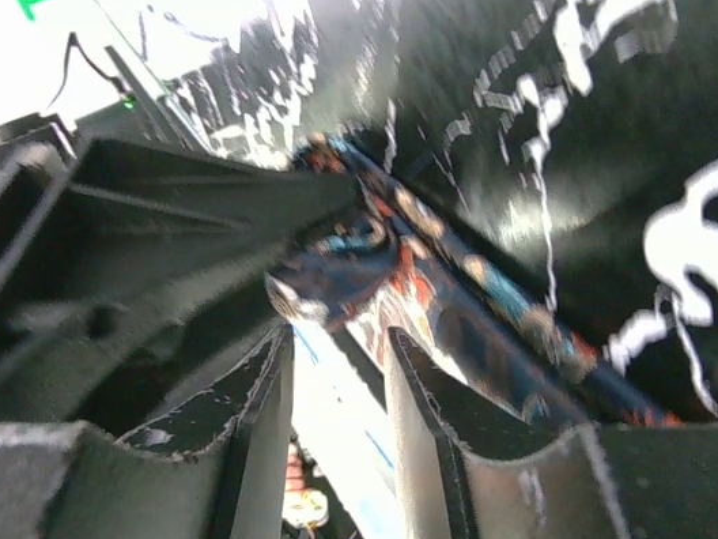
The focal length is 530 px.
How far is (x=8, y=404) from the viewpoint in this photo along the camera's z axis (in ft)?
0.34

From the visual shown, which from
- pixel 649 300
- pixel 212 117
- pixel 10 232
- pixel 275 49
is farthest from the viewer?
pixel 212 117

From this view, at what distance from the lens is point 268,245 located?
14.4 centimetres

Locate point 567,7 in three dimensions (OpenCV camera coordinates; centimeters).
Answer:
(3.1, -3.8, 7.8)

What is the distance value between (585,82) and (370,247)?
86 mm

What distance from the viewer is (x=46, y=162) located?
0.489ft

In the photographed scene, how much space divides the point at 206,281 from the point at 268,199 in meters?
0.03

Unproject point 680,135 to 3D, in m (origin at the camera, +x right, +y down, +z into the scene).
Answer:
(0.044, -0.018, 0.073)

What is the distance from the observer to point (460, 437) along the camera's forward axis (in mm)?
73

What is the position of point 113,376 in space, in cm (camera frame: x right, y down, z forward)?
(-7.2, 3.1, 15.4)

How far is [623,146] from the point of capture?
0.08 metres

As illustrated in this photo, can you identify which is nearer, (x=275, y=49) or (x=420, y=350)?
(x=420, y=350)

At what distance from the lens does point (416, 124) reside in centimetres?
12.8

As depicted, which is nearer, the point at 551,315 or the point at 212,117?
the point at 551,315

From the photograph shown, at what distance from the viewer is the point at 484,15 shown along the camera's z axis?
0.09 m

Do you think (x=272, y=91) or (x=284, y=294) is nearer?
(x=284, y=294)

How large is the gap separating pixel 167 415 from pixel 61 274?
0.07 m

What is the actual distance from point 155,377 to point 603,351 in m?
0.12

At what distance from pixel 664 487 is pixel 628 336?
76mm

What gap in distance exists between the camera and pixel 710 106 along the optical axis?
68mm

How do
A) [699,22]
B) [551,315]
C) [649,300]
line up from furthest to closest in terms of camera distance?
[551,315] → [649,300] → [699,22]

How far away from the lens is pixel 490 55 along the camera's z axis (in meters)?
0.10

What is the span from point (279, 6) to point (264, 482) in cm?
13.4
